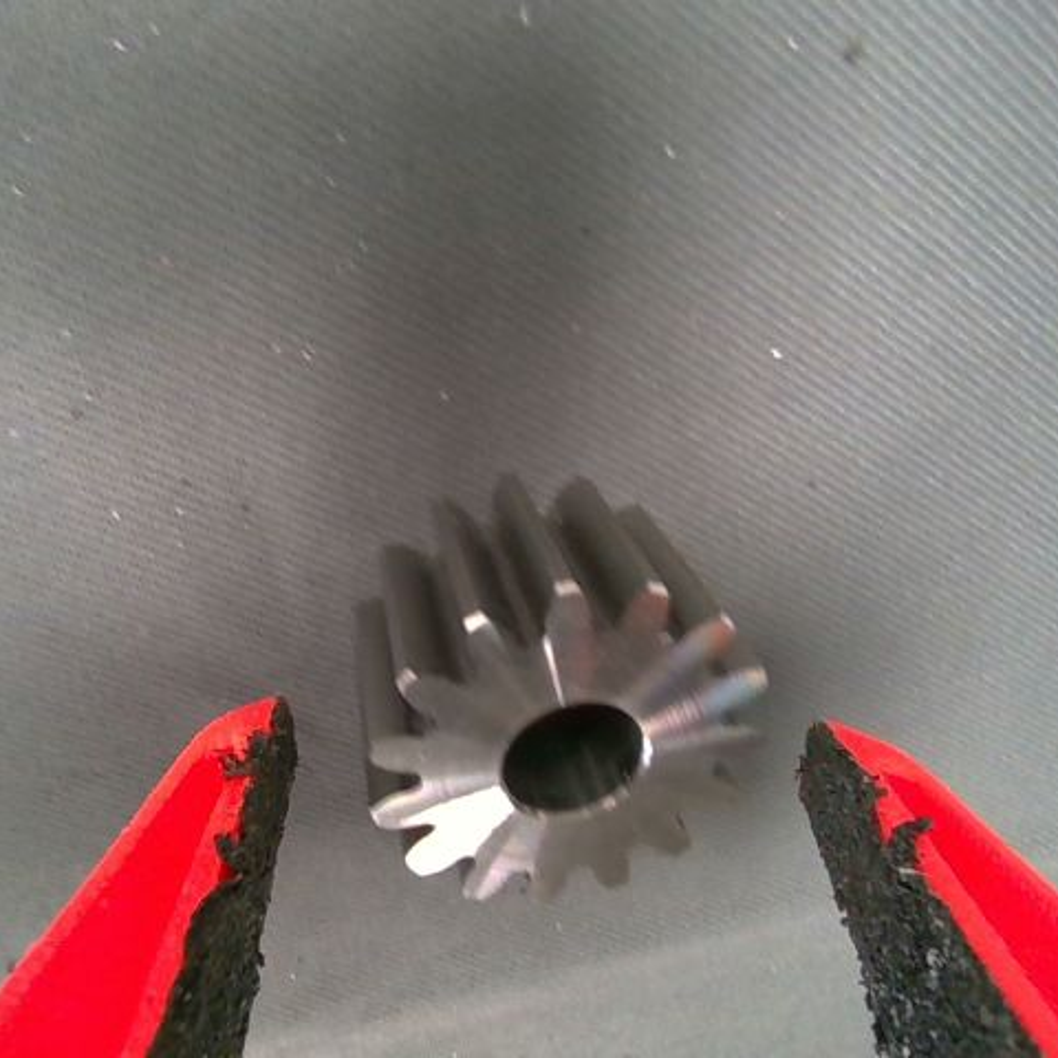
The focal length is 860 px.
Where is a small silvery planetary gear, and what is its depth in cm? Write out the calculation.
Pixel: (556, 677)
Edge pixels: (363, 702), (758, 664)
Size in pixels = sqrt((758 - 363)**2 + (702 - 664)**2) = 397 px
True size ~ 3.9 cm
Depth = focal length * true size / size in pixels = 860 * 3.9 / 397 = 8.4 cm
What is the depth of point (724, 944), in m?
0.147
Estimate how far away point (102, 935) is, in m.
0.063
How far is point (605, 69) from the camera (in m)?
0.080
